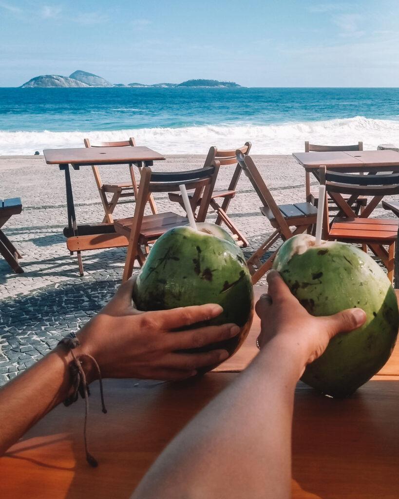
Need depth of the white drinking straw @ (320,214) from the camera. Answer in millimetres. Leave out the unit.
904
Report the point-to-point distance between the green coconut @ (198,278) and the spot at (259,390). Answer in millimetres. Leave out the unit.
219
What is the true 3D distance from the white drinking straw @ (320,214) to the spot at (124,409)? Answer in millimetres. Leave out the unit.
367
